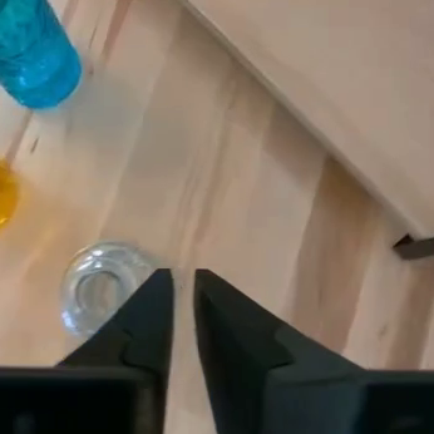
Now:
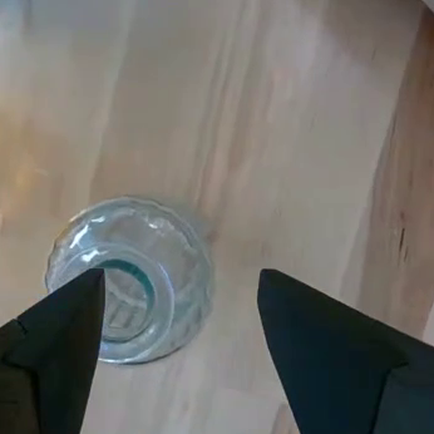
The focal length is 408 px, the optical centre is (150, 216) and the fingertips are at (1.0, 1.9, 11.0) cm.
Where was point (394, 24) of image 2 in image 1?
[309, 159]
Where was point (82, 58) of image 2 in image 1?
[101, 158]
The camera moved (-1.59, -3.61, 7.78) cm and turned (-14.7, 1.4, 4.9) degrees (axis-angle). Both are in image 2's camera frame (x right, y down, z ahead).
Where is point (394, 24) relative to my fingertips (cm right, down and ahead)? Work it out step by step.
Match in image 1: (309, 159)
Lens distortion: small
Corrected for the turn = (309, 159) rotated by (14.7, -1.4, -4.9) degrees = (299, 33)
Disparity in x = 299 - 394 = -95 px
Pixels from centre = 299 - 150 = 149 px
Depth = (focal length * move right - pixels from centre * move ahead) / disparity = (408 * (-1.59) - 149 * 7.78) / (-95) = (-648.72 - 1159.22) / (-95) = -1807.94 / (-95) = 19.0 cm
Right of the camera ~ 11.5 cm
Down from the camera ~ -9.1 cm
From the fingertips = (right, down, depth) - fingertips = (11.5, -9.1, 19.0) - (1.0, 1.9, 11.0) = (10.5, -11.0, 8.0) cm
Is that point where the fingertips would close? no
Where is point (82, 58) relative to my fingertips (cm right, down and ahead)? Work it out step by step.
Match in image 1: (101, 158)
Lens distortion: small
Corrected for the turn = (101, 158) rotated by (14.7, -1.4, -4.9) degrees = (77, 50)
Disparity in y = 50 - 58 = -8 px, too small to triangulate
Depth by eye ~ 20.9 cm
Right of the camera = (x - centre x) * depth / focal length = (82 - 150) * 20.9 / 408 = -3.5 cm
Down from the camera = (y - centre y) * depth / focal length = (58 - 216) * 20.9 / 408 = -8.1 cm
From the fingertips = (right, down, depth) - fingertips = (-3.5, -8.1, 20.9) - (1.0, 1.9, 11.0) = (-4.5, -10.0, 9.9) cm
Is that point where the fingertips would close? no
